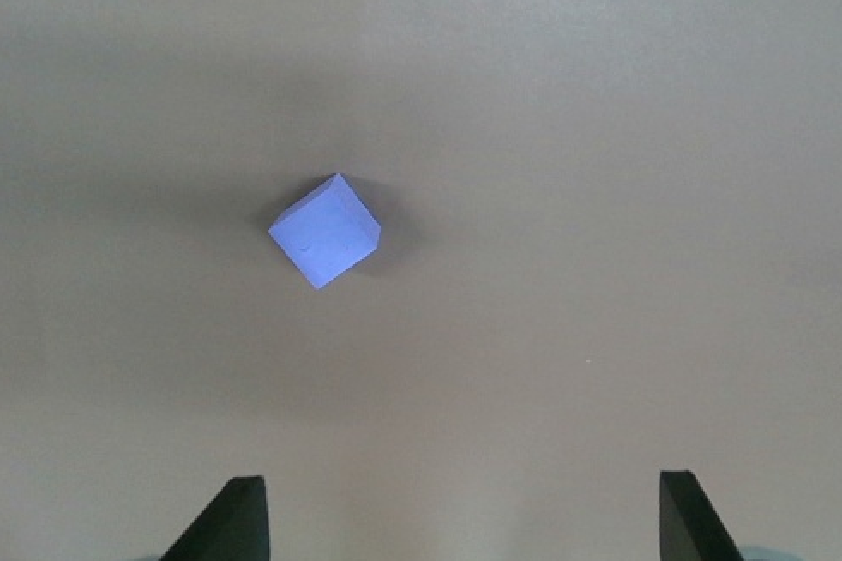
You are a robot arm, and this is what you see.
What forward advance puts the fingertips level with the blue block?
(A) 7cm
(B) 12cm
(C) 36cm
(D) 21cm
C
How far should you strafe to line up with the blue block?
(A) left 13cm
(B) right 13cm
A
